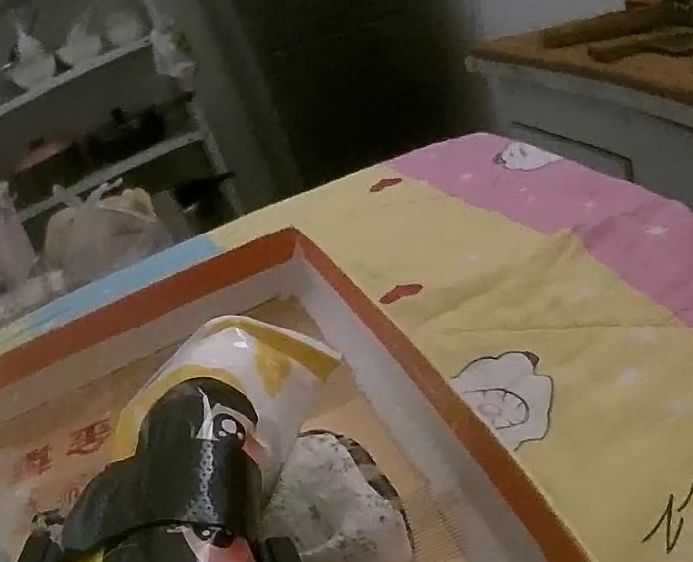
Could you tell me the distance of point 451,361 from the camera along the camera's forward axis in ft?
0.714

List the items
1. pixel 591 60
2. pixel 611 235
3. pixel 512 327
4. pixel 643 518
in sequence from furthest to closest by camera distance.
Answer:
pixel 591 60 → pixel 611 235 → pixel 512 327 → pixel 643 518

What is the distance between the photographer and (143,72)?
6.401 ft

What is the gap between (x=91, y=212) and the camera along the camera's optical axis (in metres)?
1.055

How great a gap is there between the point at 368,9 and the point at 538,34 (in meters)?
0.866

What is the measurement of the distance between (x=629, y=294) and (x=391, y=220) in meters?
0.151

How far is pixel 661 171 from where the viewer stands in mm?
766

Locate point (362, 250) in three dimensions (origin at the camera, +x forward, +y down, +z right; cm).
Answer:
(31.8, -1.6, 0.9)

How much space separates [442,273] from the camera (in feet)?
0.905

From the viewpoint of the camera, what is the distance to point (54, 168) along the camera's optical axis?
1.767 meters

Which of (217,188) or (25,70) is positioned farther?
(217,188)

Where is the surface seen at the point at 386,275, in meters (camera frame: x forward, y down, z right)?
(0.290, -0.003, 0.019)

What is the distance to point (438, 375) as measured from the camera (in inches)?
6.36

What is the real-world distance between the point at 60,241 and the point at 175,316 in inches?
38.19

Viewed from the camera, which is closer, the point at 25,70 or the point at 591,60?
the point at 591,60

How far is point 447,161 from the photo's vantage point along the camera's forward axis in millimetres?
402

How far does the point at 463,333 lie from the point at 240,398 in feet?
0.397

